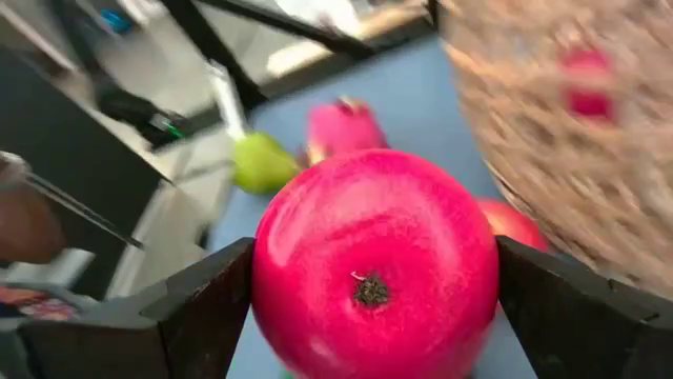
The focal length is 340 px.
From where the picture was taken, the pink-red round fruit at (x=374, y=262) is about 83 mm away.
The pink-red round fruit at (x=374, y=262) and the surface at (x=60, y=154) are 2318 mm apart.
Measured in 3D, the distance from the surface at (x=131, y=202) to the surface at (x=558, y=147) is 2451 mm.
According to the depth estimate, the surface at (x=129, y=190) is 2157 mm from the camera.
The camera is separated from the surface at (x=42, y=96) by 1807 mm.
